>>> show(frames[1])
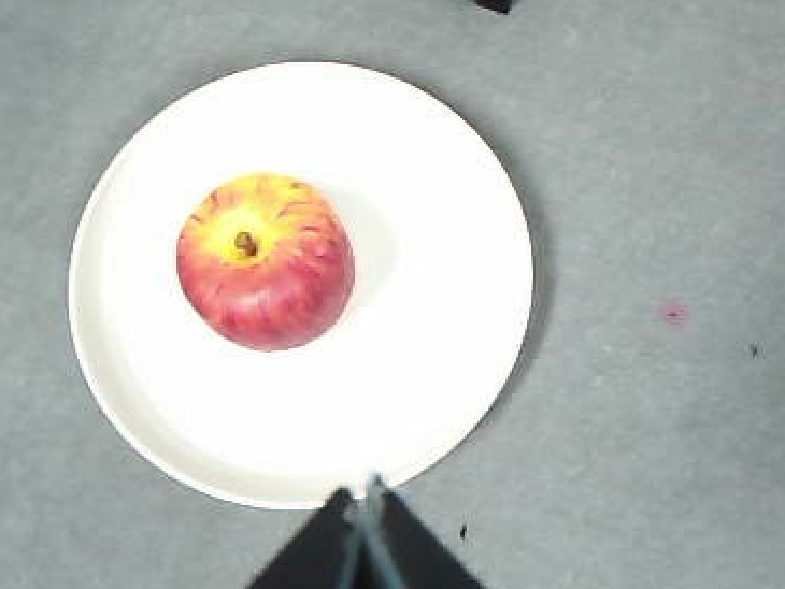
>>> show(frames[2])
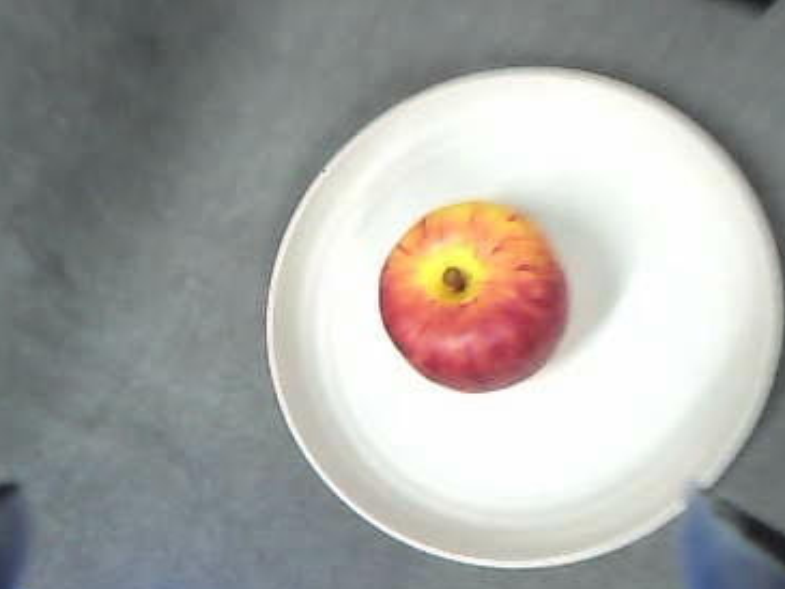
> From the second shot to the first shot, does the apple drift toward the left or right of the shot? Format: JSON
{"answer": "left"}
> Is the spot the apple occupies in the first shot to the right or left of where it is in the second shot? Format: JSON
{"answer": "left"}
